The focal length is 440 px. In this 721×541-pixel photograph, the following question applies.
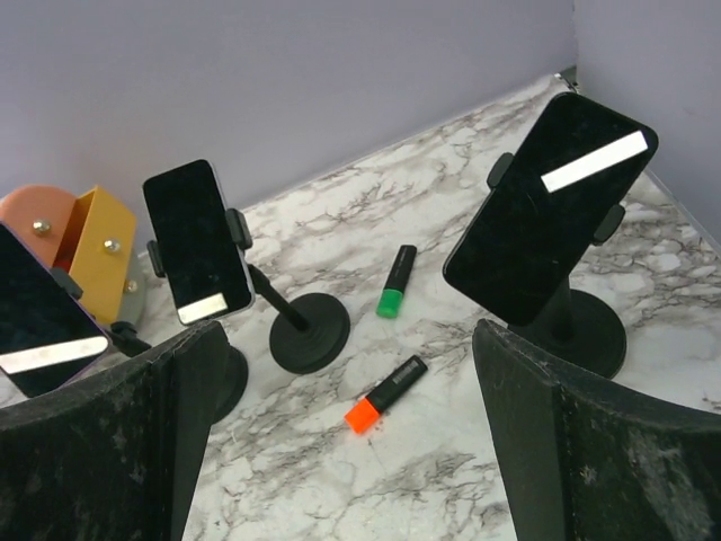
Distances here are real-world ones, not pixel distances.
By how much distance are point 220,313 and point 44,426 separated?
0.33 metres

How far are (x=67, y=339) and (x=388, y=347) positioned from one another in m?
0.32

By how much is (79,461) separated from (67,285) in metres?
0.35

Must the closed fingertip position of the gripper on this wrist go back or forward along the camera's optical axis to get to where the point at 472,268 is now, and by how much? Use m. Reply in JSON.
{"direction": "forward", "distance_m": 0.149}

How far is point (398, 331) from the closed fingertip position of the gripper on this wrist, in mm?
390

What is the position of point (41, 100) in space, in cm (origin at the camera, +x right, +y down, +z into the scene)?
(-44.7, -23.9, 60.3)

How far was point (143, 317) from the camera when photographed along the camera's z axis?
73.3 centimetres

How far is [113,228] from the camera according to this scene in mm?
657

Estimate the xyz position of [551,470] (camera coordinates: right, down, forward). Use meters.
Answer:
(0.037, 0.039, 0.087)

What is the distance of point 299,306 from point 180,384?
0.48 m

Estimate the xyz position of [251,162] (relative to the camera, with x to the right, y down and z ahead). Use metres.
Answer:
(-0.188, -0.185, 0.737)

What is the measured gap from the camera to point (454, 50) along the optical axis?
2.106 ft

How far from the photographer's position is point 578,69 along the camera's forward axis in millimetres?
681

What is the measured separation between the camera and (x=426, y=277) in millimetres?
561

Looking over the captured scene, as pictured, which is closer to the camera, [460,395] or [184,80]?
[460,395]

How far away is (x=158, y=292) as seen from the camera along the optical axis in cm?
75.6

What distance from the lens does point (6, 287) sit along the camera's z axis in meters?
0.35

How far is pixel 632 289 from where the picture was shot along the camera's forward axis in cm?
45.5

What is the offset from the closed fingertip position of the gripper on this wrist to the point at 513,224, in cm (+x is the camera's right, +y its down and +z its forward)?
(10.4, -5.2, 14.0)

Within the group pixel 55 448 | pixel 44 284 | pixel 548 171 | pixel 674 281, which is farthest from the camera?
pixel 674 281

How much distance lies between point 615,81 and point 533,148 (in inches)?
16.25

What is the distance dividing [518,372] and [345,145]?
26.78 inches

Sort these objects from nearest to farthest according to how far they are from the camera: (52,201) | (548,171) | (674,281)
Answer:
1. (548,171)
2. (674,281)
3. (52,201)

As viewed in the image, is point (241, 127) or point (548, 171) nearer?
point (548, 171)

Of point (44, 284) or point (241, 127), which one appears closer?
point (44, 284)

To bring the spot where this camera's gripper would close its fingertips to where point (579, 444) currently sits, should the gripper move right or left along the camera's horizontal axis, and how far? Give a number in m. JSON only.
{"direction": "right", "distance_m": 0.043}

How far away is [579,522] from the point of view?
0.08m
